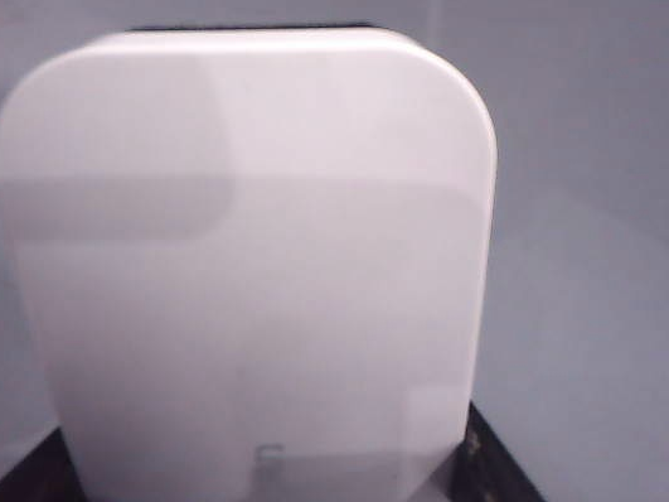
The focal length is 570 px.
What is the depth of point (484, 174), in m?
0.075
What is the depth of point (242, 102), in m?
0.069
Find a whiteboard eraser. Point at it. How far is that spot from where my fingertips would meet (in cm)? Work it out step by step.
Where the fingertips would meet: pixel (279, 420), depth ≈ 9.6 cm
Whiteboard eraser: pixel (245, 261), depth ≈ 7.6 cm
Forward = object depth - fingertip depth = 7.6 - 9.6 = -2.0 cm
Right of the fingertips ≈ -0.3 cm
Down from the fingertips ≈ -2.9 cm
Total distance = sqrt(forward^2 + right^2 + down^2) = sqrt((-2.0)^2 + (-0.3)^2 + (-2.9)^2) = 3.5 cm
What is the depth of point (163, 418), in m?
0.084
